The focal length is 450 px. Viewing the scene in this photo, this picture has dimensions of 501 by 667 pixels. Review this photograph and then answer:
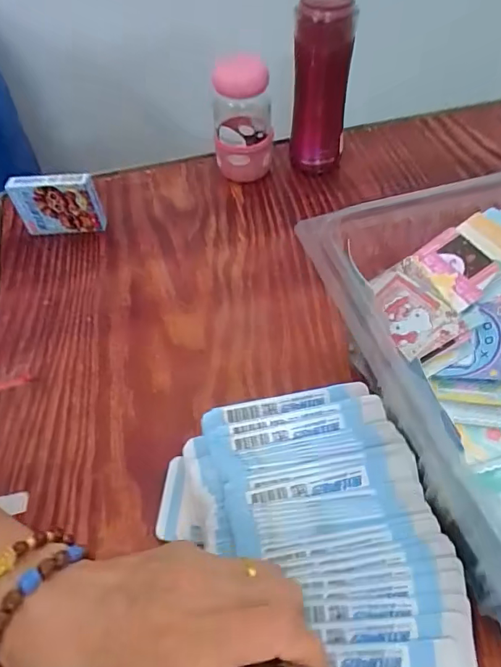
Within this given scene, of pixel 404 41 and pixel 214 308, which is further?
pixel 404 41

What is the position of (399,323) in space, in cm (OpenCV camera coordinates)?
(11.6, -0.8, 35.1)

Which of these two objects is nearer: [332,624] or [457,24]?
[332,624]

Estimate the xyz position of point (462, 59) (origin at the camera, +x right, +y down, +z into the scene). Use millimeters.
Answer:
(363, -469, 789)

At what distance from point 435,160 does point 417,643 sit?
671 mm

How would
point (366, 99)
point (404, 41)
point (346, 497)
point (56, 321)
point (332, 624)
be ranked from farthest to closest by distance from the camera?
point (366, 99)
point (404, 41)
point (56, 321)
point (346, 497)
point (332, 624)

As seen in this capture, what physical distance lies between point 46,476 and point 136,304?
7.48 inches

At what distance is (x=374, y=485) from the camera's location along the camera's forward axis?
30.6cm

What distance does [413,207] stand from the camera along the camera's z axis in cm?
36.8

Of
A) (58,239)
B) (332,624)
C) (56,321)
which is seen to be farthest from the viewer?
(58,239)

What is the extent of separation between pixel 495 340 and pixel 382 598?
189 millimetres

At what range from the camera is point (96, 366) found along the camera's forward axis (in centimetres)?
44.3

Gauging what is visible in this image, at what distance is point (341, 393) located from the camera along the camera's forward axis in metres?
0.35

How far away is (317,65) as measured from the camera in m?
0.52

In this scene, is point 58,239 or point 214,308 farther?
point 58,239

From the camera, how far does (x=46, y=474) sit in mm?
383

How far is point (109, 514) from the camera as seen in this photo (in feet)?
1.16

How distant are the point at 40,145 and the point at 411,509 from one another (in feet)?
3.58

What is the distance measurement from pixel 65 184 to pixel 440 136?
54.3cm

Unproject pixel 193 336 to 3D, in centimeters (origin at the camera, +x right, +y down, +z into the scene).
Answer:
(-5.7, 0.3, 45.9)

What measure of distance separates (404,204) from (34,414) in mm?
367

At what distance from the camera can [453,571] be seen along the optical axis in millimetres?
275

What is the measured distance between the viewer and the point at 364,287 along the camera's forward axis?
0.31 meters
